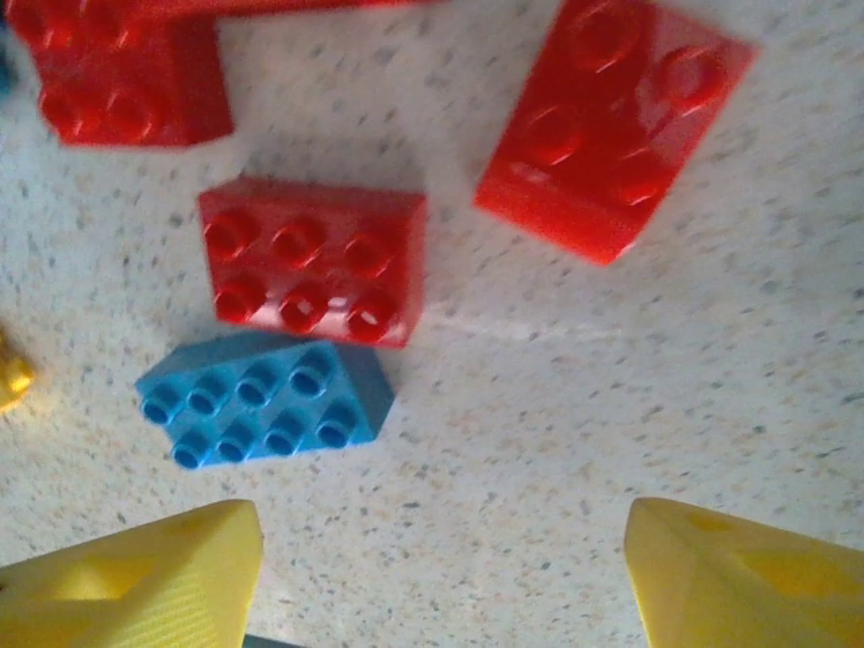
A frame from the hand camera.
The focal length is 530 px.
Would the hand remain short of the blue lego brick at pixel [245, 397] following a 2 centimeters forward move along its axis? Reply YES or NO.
YES
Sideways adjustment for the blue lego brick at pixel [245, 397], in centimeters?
left by 4.9
